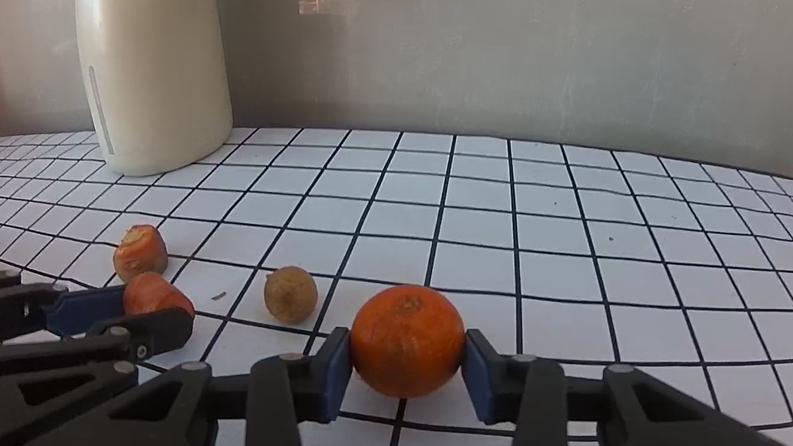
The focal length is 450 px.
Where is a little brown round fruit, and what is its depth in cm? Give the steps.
Location: (290, 290)
Edge pixels: (290, 266), (290, 323)
Size in the image = 323 - 266 = 57 px
Real size ~ 2.7 cm
Distance from the camera = focal length * real size / size in the image = 450 * 2.7 / 57 = 21.3 cm
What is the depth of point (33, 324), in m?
0.135
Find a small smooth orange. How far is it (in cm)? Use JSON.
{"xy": [406, 333], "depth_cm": 13.1}
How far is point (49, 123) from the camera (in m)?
0.511
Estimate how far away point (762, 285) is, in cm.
22.4
